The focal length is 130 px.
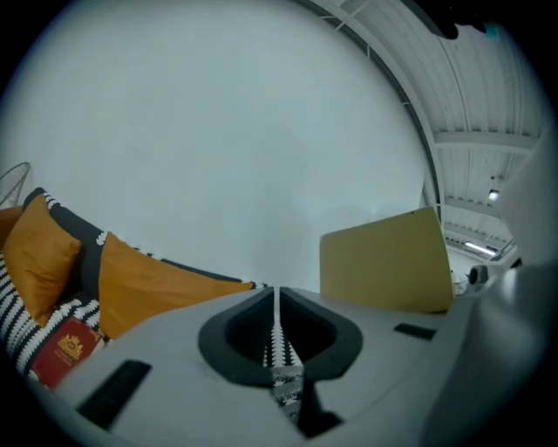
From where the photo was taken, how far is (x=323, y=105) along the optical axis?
0.525 meters

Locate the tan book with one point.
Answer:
[384,261]

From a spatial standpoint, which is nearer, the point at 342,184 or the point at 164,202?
the point at 164,202

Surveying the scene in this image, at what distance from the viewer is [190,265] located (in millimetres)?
468

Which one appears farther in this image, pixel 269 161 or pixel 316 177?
pixel 316 177

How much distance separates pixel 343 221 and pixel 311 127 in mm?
528

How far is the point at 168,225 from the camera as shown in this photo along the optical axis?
410 millimetres

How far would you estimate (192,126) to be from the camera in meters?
0.364

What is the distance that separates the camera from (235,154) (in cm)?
45.1

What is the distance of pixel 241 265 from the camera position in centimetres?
55.1

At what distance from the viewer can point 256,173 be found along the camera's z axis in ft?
1.626

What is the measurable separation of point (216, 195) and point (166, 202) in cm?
19.0

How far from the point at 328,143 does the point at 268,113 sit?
32.2cm

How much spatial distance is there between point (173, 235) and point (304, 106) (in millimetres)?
797

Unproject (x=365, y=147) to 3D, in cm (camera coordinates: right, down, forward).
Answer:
(55.3, -49.0, 68.2)

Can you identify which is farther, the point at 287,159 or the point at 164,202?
the point at 287,159

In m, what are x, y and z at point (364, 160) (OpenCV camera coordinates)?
(0.540, -0.401, 0.697)

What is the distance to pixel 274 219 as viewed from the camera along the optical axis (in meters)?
0.563
